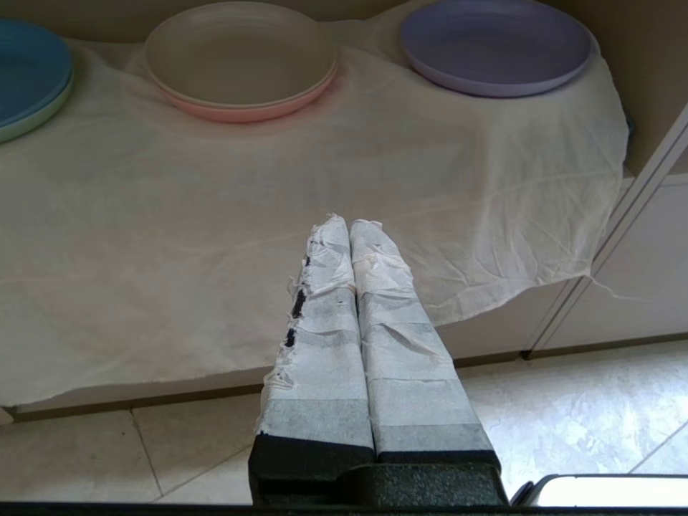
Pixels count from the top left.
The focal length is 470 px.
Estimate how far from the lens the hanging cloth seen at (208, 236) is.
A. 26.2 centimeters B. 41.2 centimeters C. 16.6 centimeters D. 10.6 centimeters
B
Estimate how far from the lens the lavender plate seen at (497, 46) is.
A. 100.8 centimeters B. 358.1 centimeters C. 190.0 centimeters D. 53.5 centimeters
D
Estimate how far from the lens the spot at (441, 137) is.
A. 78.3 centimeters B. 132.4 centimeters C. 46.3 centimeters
C
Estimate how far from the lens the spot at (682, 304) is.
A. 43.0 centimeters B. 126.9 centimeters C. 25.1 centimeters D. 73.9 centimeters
D
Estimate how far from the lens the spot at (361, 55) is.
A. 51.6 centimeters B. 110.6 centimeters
A
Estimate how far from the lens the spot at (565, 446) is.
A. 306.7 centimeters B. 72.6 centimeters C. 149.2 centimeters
B
